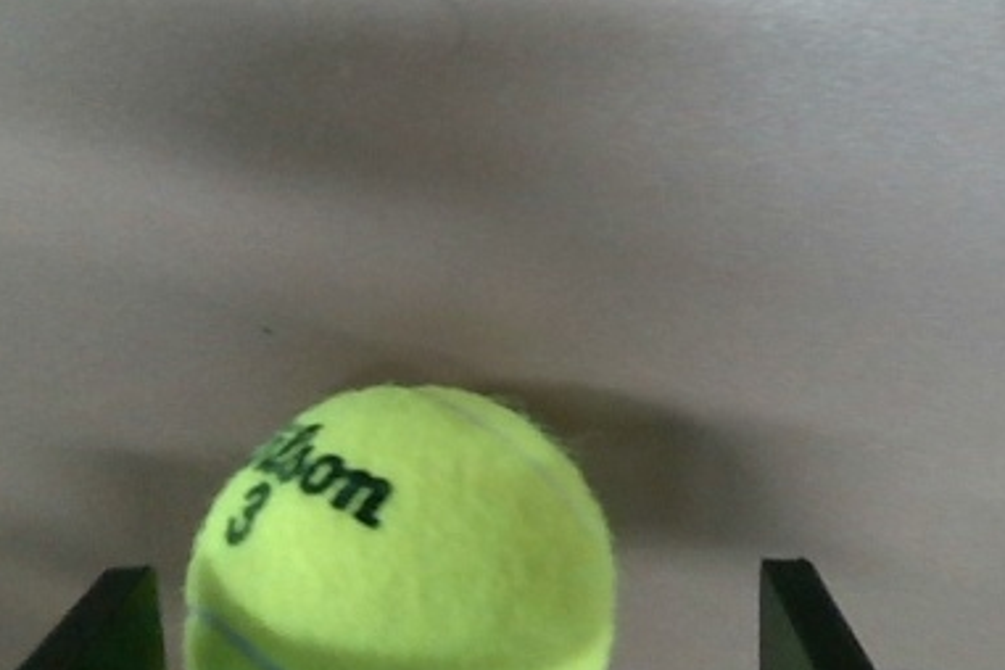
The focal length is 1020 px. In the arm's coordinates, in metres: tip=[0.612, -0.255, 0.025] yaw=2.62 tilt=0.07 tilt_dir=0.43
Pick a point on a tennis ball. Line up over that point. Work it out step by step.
Tennis ball: pixel (399, 584)
Where the gripper would land: (463, 610)
Error right in the picture ≈ -0.007 m
Error up in the picture ≈ 0.016 m
Picture right, in the arm's axes = (cos(yaw), sin(yaw)) = (cos(2.62), sin(2.62)) = (-0.867, 0.498)
Picture up, in the arm's axes = (-sin(yaw), cos(yaw)) = (-0.498, -0.867)
Move = error right * picture right + error up * picture up = -0.007 * (-0.867, 0.498) + 0.016 * (-0.498, -0.867) = (-0.002, -0.017) m
New position = tip + move = (0.612, -0.255) + (-0.002, -0.017) = (0.610, -0.272) m
Distance to move = sqrt((-0.002)^2 + (-0.017)^2) = 0.017 m
Already lined up (within 0.02 m)? 0.017 < 0.02, so yes
